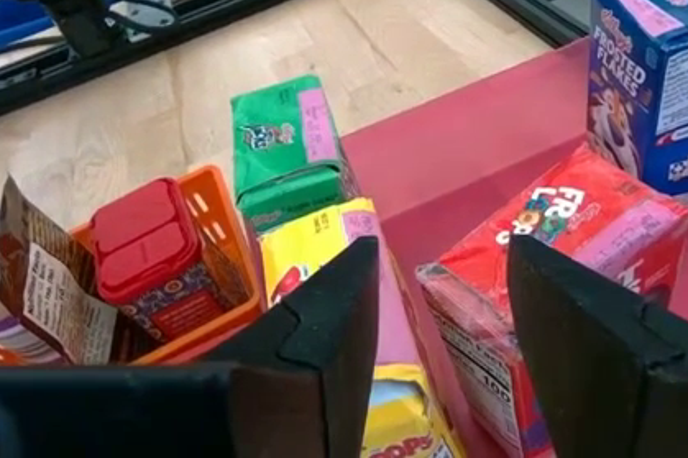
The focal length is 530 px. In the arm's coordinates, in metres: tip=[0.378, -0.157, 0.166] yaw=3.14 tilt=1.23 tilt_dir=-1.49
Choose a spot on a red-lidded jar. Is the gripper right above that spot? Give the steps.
Red-lidded jar: at (151, 274)
Spot straight below the gripper: below the picture
Error right in the picture ~ -0.135 m
Error up in the picture ~ 0.074 m
Picture right, in the arm's axes = (cos(yaw), sin(yaw)) = (cos(3.14), sin(3.14)) = (-1.000, 0.002)
Picture up, in the arm's axes = (-sin(yaw), cos(yaw)) = (-0.002, -1.000)
Move = error right * picture right + error up * picture up = -0.135 * (-1.000, 0.002) + 0.074 * (-0.002, -1.000) = (0.135, -0.074) m
Target = tip + move = (0.378, -0.157) + (0.135, -0.074) = (0.513, -0.231) m
Distance to move = sqrt(0.135**2 + (-0.074)**2) = 0.154 m
Lined up (within 0.02 m)? 0.154 >= 0.02, so no
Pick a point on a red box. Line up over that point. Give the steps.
Red box: at (587, 209)
Spot straight below the gripper: below the picture
Error right in the picture ~ 0.040 m
Error up in the picture ~ 0.038 m
Picture right, in the arm's axes = (cos(yaw), sin(yaw)) = (cos(3.14), sin(3.14)) = (-1.000, 0.002)
Picture up, in the arm's axes = (-sin(yaw), cos(yaw)) = (-0.002, -1.000)
Move = error right * picture right + error up * picture up = 0.040 * (-1.000, 0.002) + 0.038 * (-0.002, -1.000) = (-0.040, -0.038) m
Target = tip + move = (0.378, -0.157) + (-0.040, -0.038) = (0.338, -0.195) m
Distance to move = sqrt((-0.040)**2 + (-0.038)**2) = 0.055 m
Lined up to begin with (within 0.02 m)? 0.055 >= 0.02, so no
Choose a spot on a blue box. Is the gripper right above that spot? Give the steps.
Blue box: at (677, 32)
Spot straight below the gripper: below the picture
Error right in the picture ~ 0.096 m
Error up in the picture ~ 0.119 m
Picture right, in the arm's axes = (cos(yaw), sin(yaw)) = (cos(3.14), sin(3.14)) = (-1.000, 0.002)
Picture up, in the arm's axes = (-sin(yaw), cos(yaw)) = (-0.002, -1.000)
Move = error right * picture right + error up * picture up = 0.096 * (-1.000, 0.002) + 0.119 * (-0.002, -1.000) = (-0.096, -0.119) m
Target = tip + move = (0.378, -0.157) + (-0.096, -0.119) = (0.282, -0.276) m
Distance to move = sqrt((-0.096)**2 + (-0.119)**2) = 0.153 m
Lined up (within 0.02 m)? 0.153 >= 0.02, so no
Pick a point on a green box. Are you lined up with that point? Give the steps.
Green box: at (294, 179)
Spot straight below the gripper: below the picture
Error right in the picture ~ -0.055 m
Error up in the picture ~ 0.075 m
Picture right, in the arm's axes = (cos(yaw), sin(yaw)) = (cos(3.14), sin(3.14)) = (-1.000, 0.002)
Picture up, in the arm's axes = (-sin(yaw), cos(yaw)) = (-0.002, -1.000)
Move = error right * picture right + error up * picture up = -0.055 * (-1.000, 0.002) + 0.075 * (-0.002, -1.000) = (0.055, -0.075) m
Target = tip + move = (0.378, -0.157) + (0.055, -0.075) = (0.433, -0.232) m
Distance to move = sqrt(0.055**2 + (-0.075)**2) = 0.093 m
Lined up (within 0.02 m)? 0.093 >= 0.02, so no
